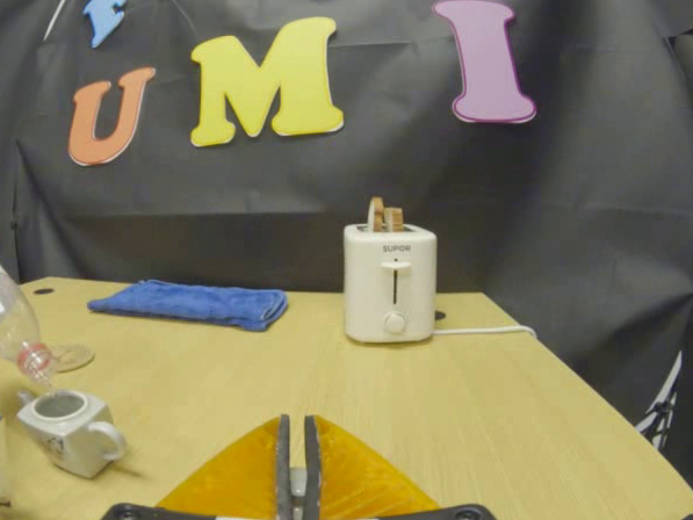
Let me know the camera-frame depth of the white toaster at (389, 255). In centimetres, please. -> 43.5 centimetres.
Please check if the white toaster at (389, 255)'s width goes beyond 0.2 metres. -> Nope.
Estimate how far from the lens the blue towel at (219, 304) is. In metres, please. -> 0.598 metres.
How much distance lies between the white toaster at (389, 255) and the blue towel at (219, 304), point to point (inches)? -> 12.0 inches.
